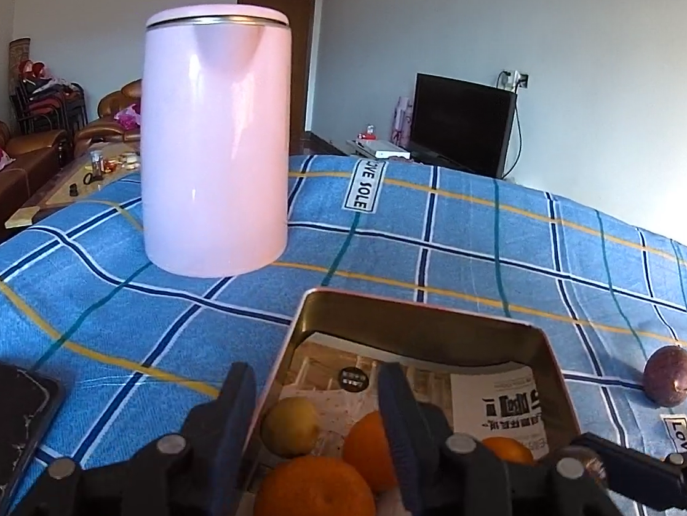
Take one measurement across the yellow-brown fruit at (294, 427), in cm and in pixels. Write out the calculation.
True size ≈ 2.6 cm
Opposite edges: (261, 427), (320, 427)
Size in the image = 320 - 261 = 59 px
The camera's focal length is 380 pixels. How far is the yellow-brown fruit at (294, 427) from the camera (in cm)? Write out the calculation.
Distance = focal length * true size / size in the image = 380 * 2.6 / 59 = 16.7 cm
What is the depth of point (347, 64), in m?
3.138
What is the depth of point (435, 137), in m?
1.863
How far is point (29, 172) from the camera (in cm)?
193.2
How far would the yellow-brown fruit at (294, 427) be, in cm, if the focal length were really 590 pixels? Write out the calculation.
Distance = focal length * true size / size in the image = 590 * 2.6 / 59 = 26.0 cm
